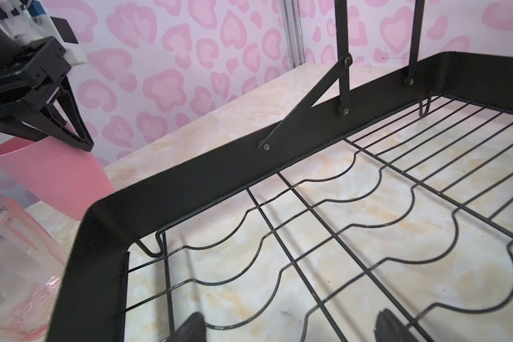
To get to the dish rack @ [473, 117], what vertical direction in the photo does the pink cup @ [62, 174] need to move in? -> up
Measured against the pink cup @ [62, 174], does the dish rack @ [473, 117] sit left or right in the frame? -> right
